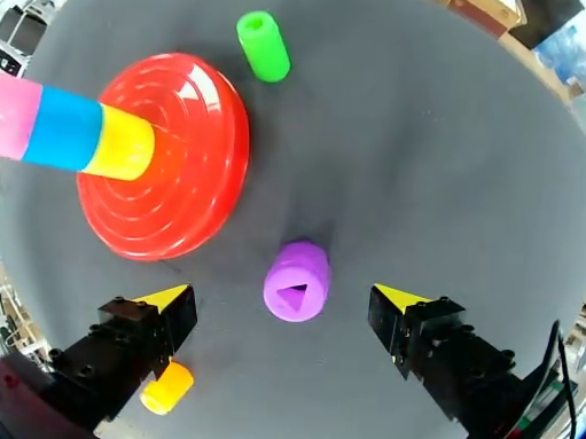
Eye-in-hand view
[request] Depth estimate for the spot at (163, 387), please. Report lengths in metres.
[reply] 0.148 meters
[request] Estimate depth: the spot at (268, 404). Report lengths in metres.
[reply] 0.180 meters
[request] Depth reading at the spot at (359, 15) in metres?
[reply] 0.142 meters
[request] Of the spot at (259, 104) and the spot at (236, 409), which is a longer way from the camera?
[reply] The spot at (236, 409)
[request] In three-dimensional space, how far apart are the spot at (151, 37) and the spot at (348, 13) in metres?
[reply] 0.192 meters
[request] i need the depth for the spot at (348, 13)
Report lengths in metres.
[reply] 0.143 meters
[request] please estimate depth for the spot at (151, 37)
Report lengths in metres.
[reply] 0.162 meters
